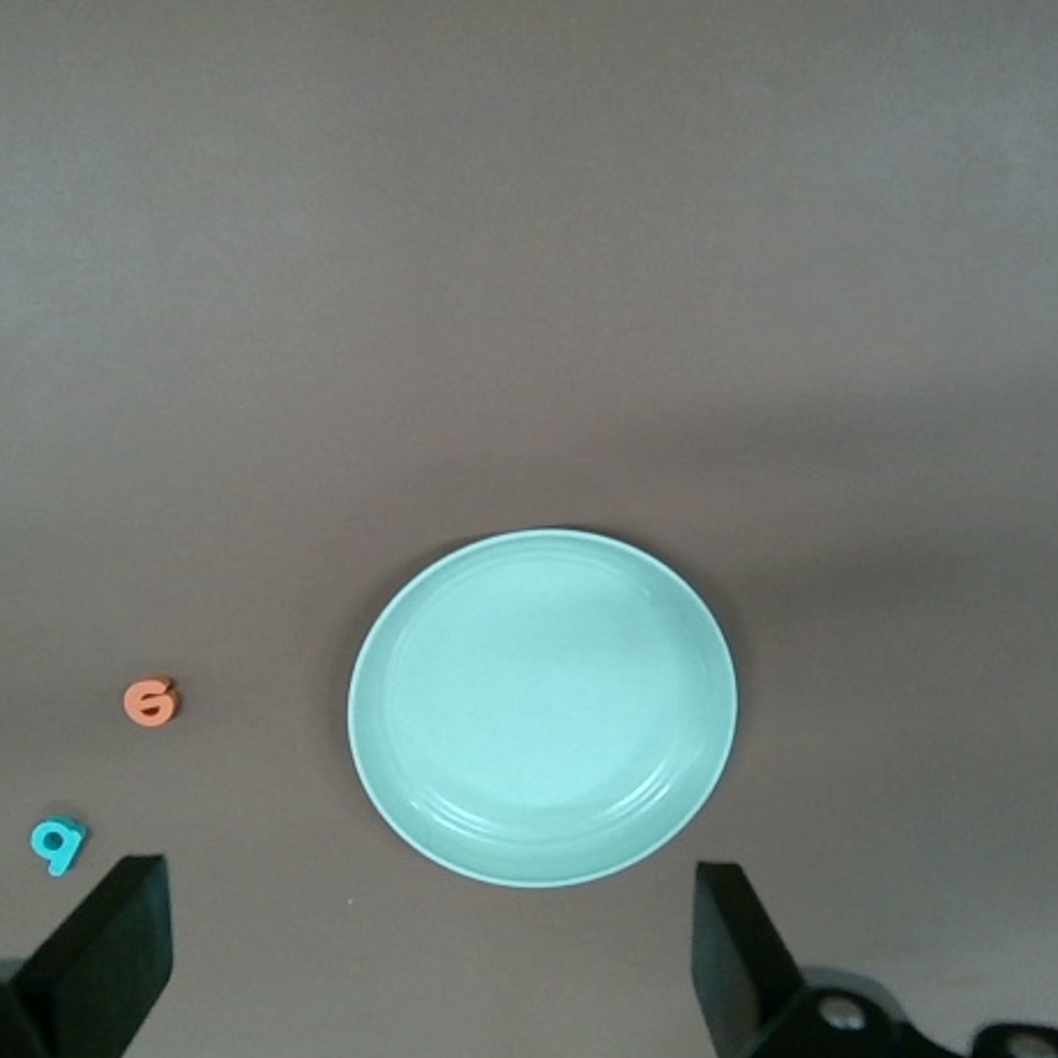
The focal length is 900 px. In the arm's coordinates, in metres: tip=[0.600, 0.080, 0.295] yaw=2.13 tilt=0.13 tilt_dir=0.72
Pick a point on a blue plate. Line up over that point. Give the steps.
Blue plate: at (547, 690)
Going straight down, the gripper lands at: (459, 535)
Offset right in the image ~ 0.045 m
Offset up in the image ~ -0.084 m
Image right, in the arm's axes = (cos(yaw), sin(yaw)) = (cos(2.13), sin(2.13)) = (-0.531, 0.848)
Image up, in the arm's axes = (-sin(yaw), cos(yaw)) = (-0.848, -0.531)
Move = offset right * image right + offset up * image up = 0.045 * (-0.531, 0.848) + (-0.084) * (-0.848, -0.531) = (0.047, 0.083) m
Target = tip + move = (0.600, 0.080) + (0.047, 0.083) = (0.647, 0.163) m
Distance to move = sqrt(0.047**2 + 0.083**2) = 0.095 m
Lined up before moving (within 0.02 m)? 0.095 >= 0.02, so no
